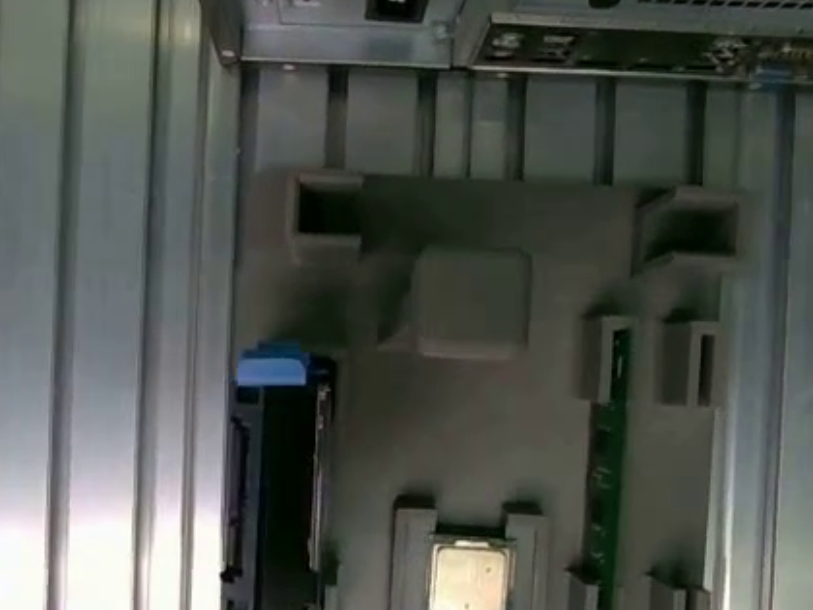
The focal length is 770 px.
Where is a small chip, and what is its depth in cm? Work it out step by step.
Position in the image: (469, 572)
Edges: (430, 581), (510, 581)
Span in pixels = 510 - 430 = 80 px
Actual span ≈ 3.3 cm
Depth = focal length · actual span / span in pixels = 770 · 3.3 / 80 = 31.8 cm
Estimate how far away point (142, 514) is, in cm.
34.8
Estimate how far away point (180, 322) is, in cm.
34.6
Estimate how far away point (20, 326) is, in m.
0.348
